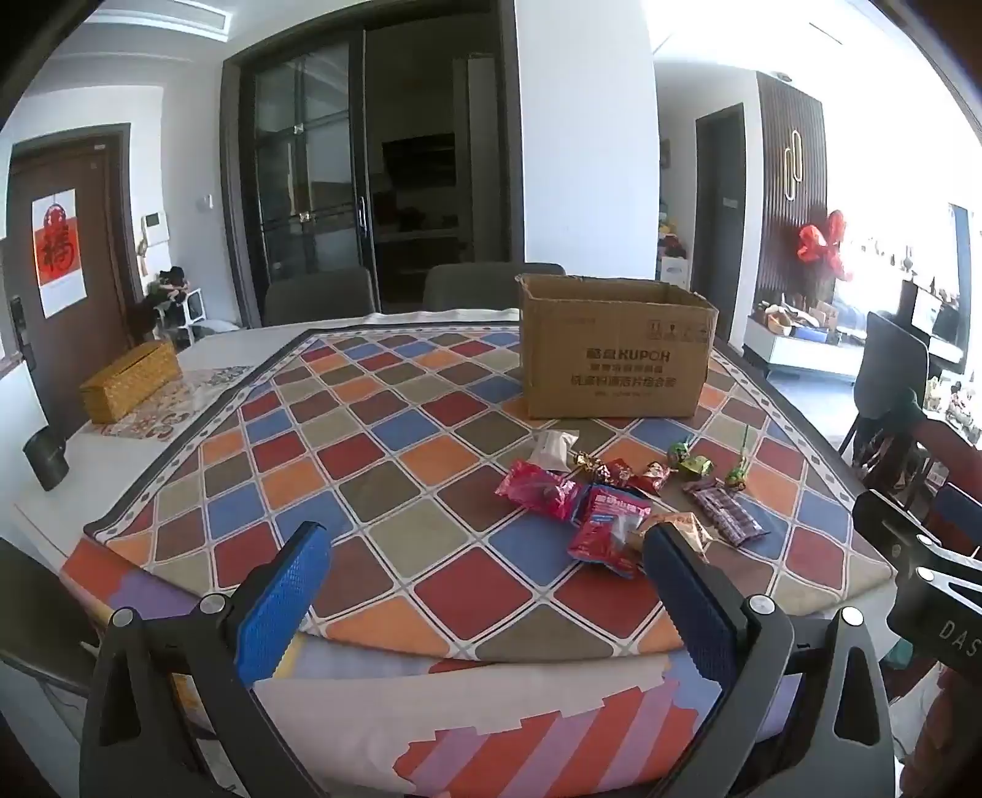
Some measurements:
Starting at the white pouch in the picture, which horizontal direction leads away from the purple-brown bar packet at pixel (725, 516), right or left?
Left.
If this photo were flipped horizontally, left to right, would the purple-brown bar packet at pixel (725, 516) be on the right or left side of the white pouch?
Left.
